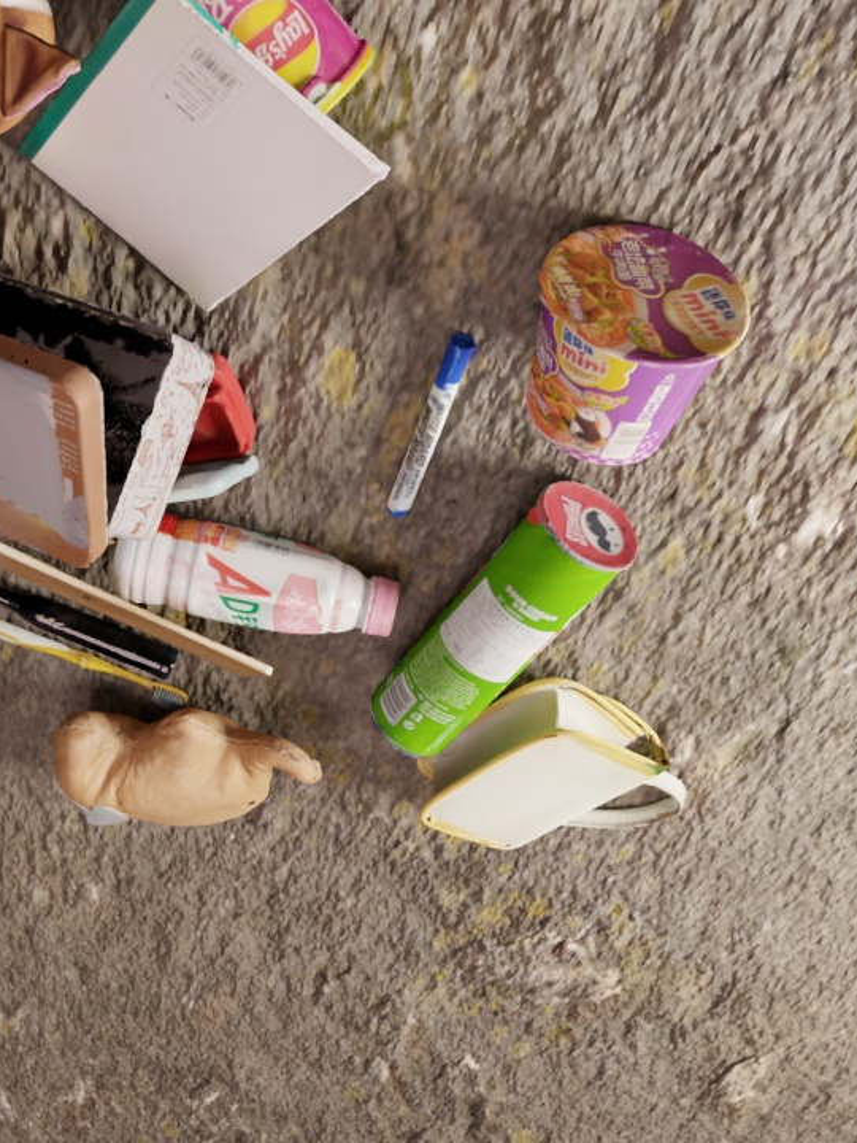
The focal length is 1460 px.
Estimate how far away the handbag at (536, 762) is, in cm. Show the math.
Opposite edges: (420, 813), (670, 766)
Actual size parallel to the image plane ≈ 19.1 cm
Size in pixels = √((670 − 420)² + (813 − 766)²) = 254 px
Depth = focal length × actual size ÷ size in pixels = 1460 × 19.1 ÷ 254 = 109.8 cm
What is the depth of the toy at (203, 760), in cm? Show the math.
Opposite edges: (55, 767), (321, 767)
Actual size parallel to the image plane ≈ 21.3 cm
Size in pixels = 321 − 55 = 266 px
Depth = focal length × actual size ÷ size in pixels = 1460 × 21.3 ÷ 266 = 116.9 cm
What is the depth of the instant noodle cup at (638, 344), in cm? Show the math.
Opposite edges: (632, 223), (632, 464)
Actual size parallel to the image plane ≈ 13.4 cm
Size in pixels = 464 − 223 = 241 px
Depth = focal length × actual size ÷ size in pixels = 1460 × 13.4 ÷ 241 = 81.2 cm
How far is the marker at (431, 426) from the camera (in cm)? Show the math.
Opposite edges: (466, 333), (393, 517)
Actual size parallel to the image plane ≈ 12.5 cm
Size in pixels = √((466 − 393)² + (517 − 333)²) = 198 px
Depth = focal length × actual size ÷ size in pixels = 1460 × 12.5 ÷ 198 = 92.2 cm
